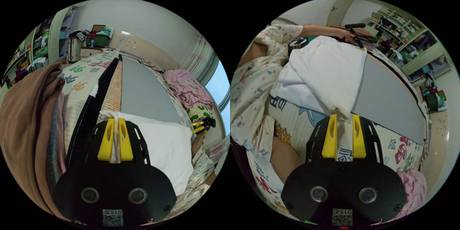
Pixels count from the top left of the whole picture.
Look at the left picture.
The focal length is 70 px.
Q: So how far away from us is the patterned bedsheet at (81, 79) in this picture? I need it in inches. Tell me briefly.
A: The estimated depth of the patterned bedsheet at (81, 79) from the camera is 13.9 inches.
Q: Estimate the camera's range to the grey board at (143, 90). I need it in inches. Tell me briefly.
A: In camera coordinates, the grey board at (143, 90) has a depth of 17.2 inches.
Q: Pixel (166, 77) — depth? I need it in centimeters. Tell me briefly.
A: From the viewpoint of this photo, pixel (166, 77) is 100.8 centimeters away.
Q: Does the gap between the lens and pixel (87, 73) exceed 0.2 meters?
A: yes
